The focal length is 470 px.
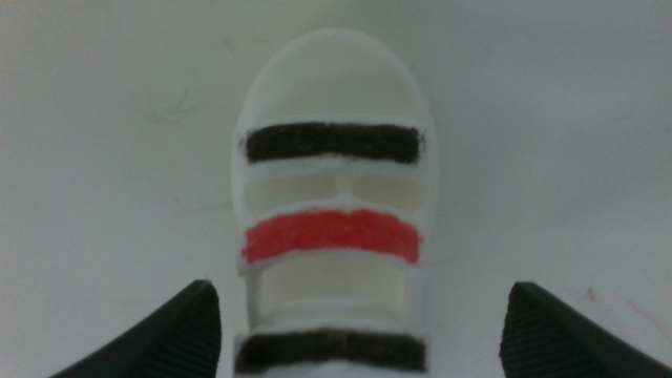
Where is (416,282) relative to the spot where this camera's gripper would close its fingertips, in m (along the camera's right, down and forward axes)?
(0.020, 0.000, 0.039)

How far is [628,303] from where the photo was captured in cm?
15.9

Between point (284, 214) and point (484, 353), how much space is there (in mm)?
94

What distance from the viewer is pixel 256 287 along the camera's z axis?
114 millimetres

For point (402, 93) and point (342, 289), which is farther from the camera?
point (402, 93)

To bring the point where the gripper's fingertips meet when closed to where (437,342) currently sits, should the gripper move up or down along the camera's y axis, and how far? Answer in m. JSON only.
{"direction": "down", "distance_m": 0.021}

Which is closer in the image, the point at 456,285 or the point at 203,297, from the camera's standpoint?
the point at 203,297

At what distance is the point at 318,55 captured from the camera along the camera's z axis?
13.9 centimetres

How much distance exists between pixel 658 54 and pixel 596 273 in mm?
72

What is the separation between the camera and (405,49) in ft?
0.49

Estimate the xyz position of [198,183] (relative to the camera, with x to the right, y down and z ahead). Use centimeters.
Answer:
(-4.5, -0.2, 15.6)

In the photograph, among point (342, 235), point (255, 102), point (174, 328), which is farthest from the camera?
point (255, 102)

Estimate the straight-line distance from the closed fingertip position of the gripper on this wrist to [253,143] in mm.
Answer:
52

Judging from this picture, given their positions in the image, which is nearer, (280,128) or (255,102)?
(280,128)

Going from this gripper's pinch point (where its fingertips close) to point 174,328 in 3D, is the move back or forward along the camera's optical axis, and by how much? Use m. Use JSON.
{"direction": "back", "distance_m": 0.027}

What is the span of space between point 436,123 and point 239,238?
7.1 centimetres

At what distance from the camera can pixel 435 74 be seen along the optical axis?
151 millimetres

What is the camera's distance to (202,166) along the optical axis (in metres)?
0.15

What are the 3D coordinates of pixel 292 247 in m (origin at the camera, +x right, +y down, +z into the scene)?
(-0.010, 0.014, 0.111)

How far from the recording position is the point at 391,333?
4.28 inches

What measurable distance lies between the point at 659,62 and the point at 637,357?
4.26 inches

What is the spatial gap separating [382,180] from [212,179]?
0.206ft

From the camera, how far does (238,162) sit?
0.454 feet

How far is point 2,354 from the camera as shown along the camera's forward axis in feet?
0.54

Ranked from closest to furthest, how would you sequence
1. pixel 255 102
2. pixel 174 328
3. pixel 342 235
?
pixel 174 328, pixel 342 235, pixel 255 102

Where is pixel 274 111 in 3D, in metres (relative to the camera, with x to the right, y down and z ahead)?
(-0.017, -0.021, 0.131)

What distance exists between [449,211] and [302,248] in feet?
0.21
